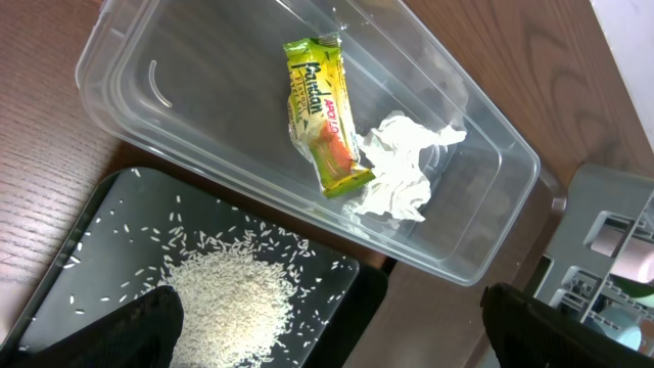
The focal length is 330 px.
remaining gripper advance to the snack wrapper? 19.0 cm.
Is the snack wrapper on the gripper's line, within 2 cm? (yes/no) Yes.
